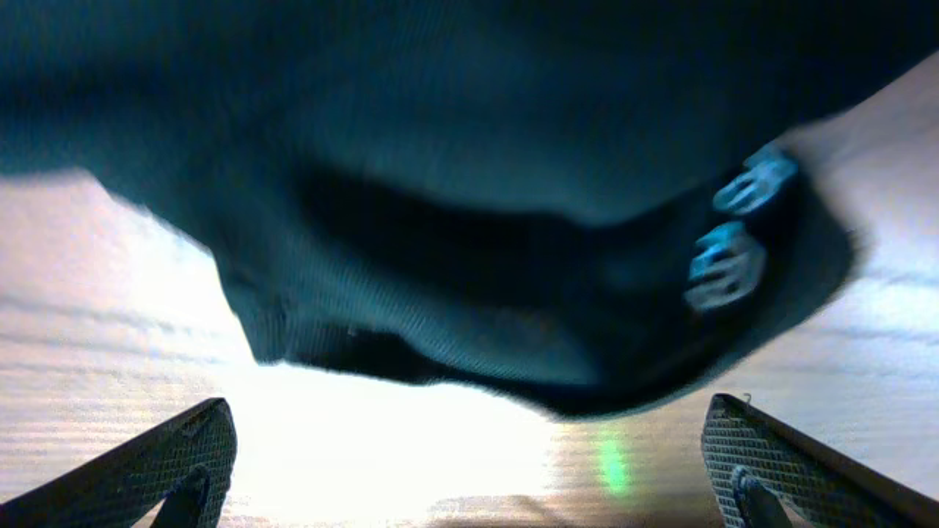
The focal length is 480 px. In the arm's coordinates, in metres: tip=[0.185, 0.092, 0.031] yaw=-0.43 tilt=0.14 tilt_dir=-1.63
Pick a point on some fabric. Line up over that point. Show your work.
Fabric: at (442, 166)
Spot straight below the gripper: (456, 296)
Error right in the picture ≈ -0.003 m
Error up in the picture ≈ 0.044 m
Picture right, in the arm's axes = (cos(yaw), sin(yaw)) = (cos(-0.43), sin(-0.43)) = (0.909, -0.417)
Picture up, in the arm's axes = (-sin(yaw), cos(yaw)) = (0.417, 0.909)
Move = error right * picture right + error up * picture up = -0.003 * (0.909, -0.417) + 0.044 * (0.417, 0.909) = (0.016, 0.041) m
Goal = tip + move = (0.185, 0.092) + (0.016, 0.041) = (0.201, 0.133) m
Distance to move = sqrt(0.016^2 + 0.041^2) = 0.044 m
Lined up already (within 0.02 m)? 0.044 >= 0.02, so no
